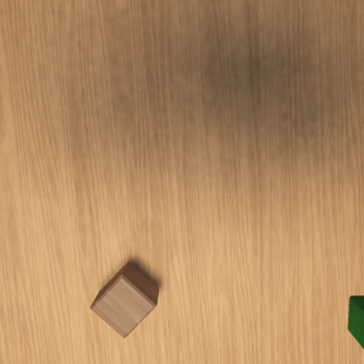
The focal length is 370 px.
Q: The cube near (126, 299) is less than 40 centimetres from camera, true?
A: Yes.
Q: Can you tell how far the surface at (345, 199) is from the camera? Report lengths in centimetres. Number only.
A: 25.1
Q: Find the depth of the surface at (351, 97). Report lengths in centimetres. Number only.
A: 24.4
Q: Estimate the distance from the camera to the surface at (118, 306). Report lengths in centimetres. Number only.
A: 22.7
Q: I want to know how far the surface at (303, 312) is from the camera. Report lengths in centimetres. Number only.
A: 25.8
